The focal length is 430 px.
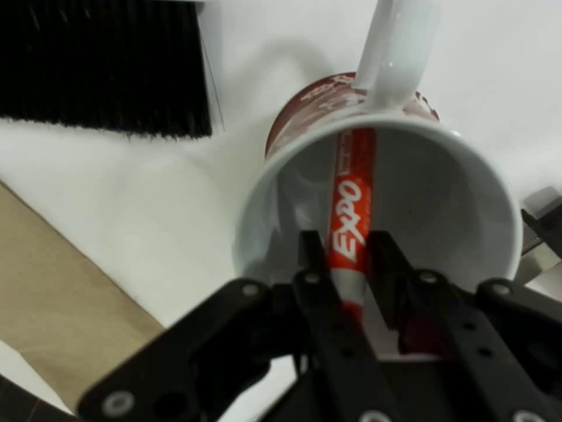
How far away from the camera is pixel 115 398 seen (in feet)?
0.266

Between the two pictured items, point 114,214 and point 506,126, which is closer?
point 506,126

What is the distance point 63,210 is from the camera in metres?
0.242

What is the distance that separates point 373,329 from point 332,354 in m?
0.071

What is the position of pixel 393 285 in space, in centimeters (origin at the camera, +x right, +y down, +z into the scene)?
(3.6, 2.4, 13.9)

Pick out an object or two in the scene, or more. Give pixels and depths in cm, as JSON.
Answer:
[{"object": "slim red marker", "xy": [351, 203], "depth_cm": 15.8}]

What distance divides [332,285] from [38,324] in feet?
0.797

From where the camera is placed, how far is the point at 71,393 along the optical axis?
30.2cm

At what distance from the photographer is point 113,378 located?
0.283ft

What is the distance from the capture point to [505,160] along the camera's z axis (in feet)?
0.700

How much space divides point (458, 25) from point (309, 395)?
0.170 m

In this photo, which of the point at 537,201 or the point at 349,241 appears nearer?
the point at 349,241

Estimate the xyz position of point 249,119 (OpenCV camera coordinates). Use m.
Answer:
(-0.016, -0.045, 0.211)

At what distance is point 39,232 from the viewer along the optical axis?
250 millimetres

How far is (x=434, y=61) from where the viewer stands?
0.640 ft

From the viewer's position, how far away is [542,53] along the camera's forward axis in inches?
7.53

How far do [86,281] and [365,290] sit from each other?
185 mm

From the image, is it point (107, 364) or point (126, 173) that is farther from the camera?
point (107, 364)
